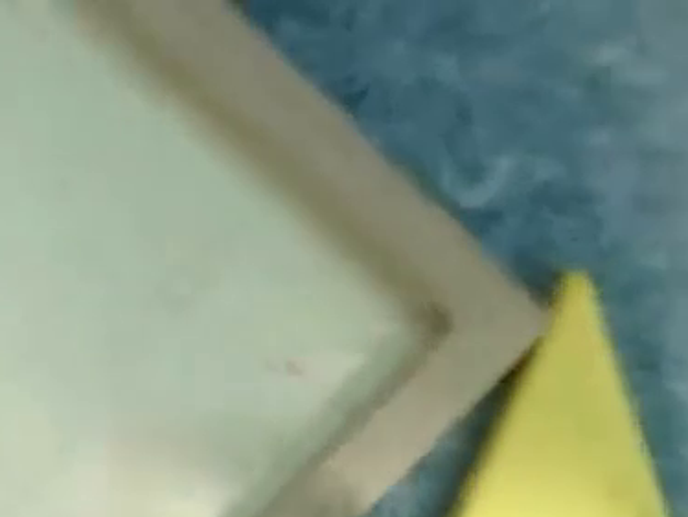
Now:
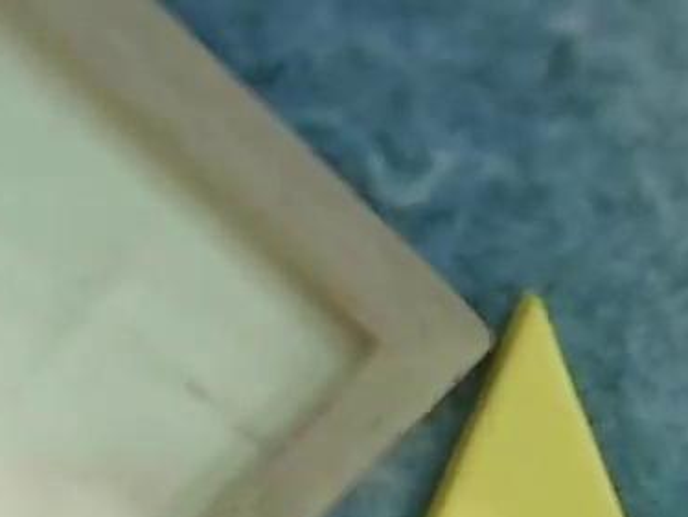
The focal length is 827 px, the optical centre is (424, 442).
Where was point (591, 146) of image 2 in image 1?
[630, 155]
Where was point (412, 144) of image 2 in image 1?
[477, 155]
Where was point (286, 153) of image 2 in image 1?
[375, 163]
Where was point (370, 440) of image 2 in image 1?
[440, 410]
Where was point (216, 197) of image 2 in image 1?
[312, 201]
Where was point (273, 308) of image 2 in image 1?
[357, 296]
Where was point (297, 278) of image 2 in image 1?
[379, 270]
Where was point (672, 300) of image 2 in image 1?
out of view
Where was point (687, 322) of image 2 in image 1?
out of view
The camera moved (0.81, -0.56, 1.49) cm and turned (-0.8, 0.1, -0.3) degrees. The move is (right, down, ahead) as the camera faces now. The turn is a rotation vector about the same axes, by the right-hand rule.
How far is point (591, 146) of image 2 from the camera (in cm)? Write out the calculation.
In image 1: (630, 155)
Lens distortion: small
Without the rotation = (630, 155) rotated by (0.8, -0.1, 0.3) degrees = (631, 143)
Disparity in x = 631 - 591 = 40 px
Pixels from centre = 631 - 424 = 207 px
Depth = (focal length × move right - pixels from centre × move ahead) / disparity = (827 × 0.81 - 207 × 1.49) / 40 = (669.87 - 308.43) / 40 = 361.44 / 40 = 9.0 cm
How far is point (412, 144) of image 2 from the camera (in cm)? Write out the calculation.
In image 1: (477, 155)
Lens distortion: small
Without the rotation = (477, 155) rotated by (0.8, -0.1, 0.3) degrees = (477, 142)
Disparity in x = 477 - 412 = 65 px
Pixels from centre = 477 - 424 = 53 px
Depth = (focal length × move right - pixels from centre × move ahead) / disparity = (827 × 0.81 - 53 × 1.49) / 65 = (669.87 - 78.97) / 65 = 590.9 / 65 = 9.1 cm
